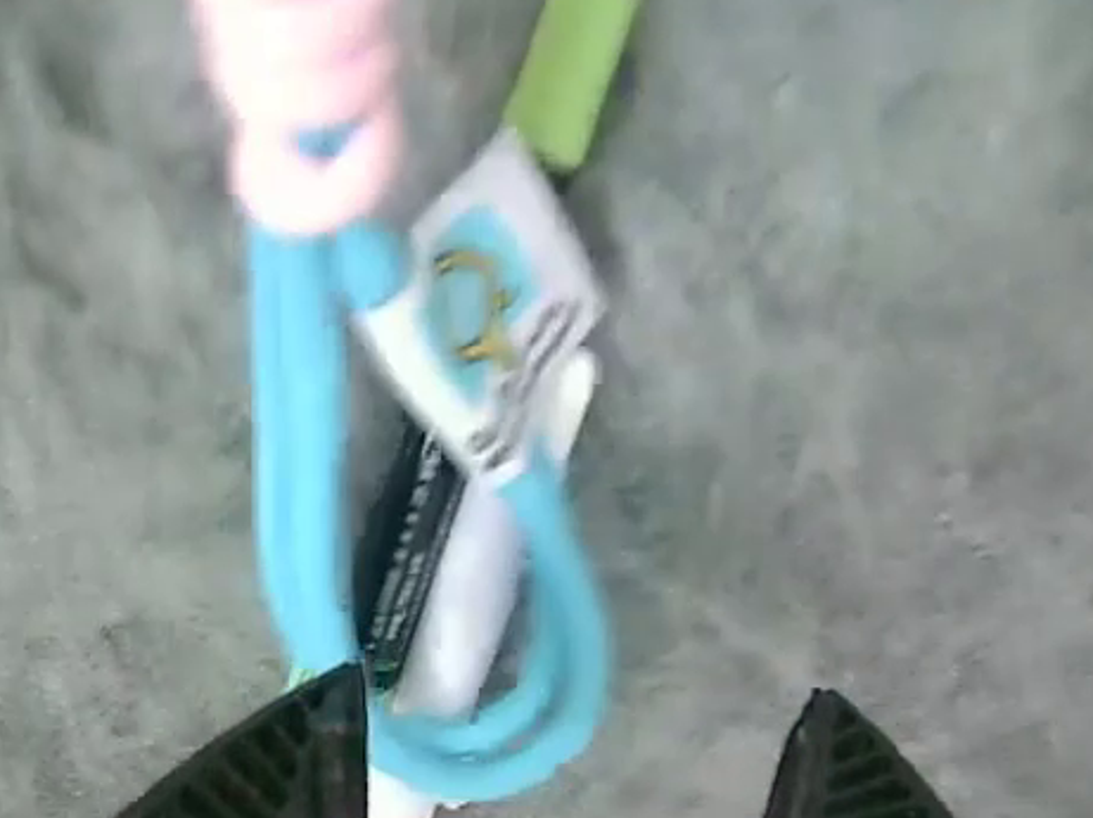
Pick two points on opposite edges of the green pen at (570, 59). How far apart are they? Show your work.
True size ≈ 1.0 cm
Opposite edges: (529, 45), (614, 75)
Size in pixels = √((614 - 529)² + (75 - 45)²) = 90 px
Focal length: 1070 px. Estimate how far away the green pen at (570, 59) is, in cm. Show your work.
Depth = focal length × true size / size in pixels = 1070 × 1.0 / 90 = 11.9 cm
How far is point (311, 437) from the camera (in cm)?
12.9
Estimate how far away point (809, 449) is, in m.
0.15
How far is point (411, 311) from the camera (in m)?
0.12
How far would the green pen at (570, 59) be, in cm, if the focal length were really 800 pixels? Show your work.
Depth = focal length × true size / size in pixels = 800 × 1.0 / 90 = 8.9 cm
